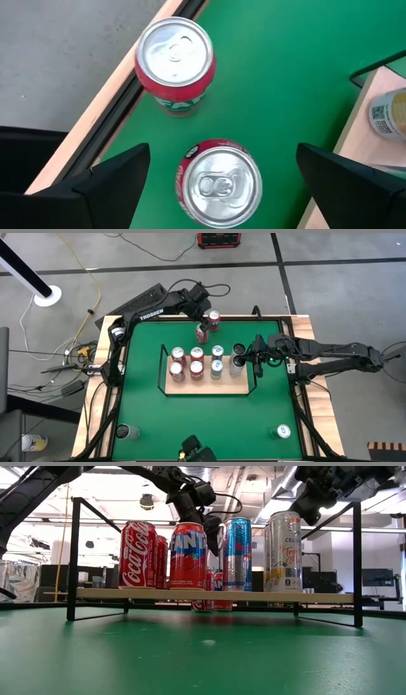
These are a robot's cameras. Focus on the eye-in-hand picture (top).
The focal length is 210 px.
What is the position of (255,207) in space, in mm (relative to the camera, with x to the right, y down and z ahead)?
(33, 60, 136)

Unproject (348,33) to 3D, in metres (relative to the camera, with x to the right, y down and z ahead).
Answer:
(0.216, -0.124, 0.305)

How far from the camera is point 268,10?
0.296m

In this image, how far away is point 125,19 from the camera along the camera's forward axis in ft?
3.391

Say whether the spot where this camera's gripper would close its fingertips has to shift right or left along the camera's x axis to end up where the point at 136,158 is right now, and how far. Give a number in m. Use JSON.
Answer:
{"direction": "left", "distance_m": 0.040}

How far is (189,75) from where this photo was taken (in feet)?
0.473

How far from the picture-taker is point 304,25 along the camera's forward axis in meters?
0.299

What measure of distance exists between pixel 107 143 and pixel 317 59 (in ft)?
1.010

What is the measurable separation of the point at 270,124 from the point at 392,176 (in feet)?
0.680

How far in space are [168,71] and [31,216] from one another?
0.380ft

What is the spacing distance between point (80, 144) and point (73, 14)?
1076 millimetres

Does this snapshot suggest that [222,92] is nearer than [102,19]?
Yes

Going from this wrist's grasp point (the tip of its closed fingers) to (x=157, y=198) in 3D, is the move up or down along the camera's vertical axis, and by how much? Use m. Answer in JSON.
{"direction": "down", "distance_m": 0.079}

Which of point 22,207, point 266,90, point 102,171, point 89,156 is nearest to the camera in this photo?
point 22,207

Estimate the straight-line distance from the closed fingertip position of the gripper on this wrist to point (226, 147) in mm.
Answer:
36

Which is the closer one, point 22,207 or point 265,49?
point 22,207

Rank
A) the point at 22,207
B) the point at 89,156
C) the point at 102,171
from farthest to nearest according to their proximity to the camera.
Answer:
the point at 89,156
the point at 102,171
the point at 22,207

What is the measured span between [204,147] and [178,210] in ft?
0.455

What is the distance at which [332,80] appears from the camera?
0.292m

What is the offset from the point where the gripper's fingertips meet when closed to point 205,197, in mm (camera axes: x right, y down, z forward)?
(-10, 34, 24)

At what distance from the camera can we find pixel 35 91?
942 millimetres

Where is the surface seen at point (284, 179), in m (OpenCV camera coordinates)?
(0.103, 0.081, 0.265)

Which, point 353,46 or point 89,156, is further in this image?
point 353,46

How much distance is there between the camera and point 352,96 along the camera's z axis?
29.2 cm

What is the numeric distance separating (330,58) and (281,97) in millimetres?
99

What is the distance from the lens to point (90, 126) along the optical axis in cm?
24.1

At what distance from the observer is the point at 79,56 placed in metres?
0.988
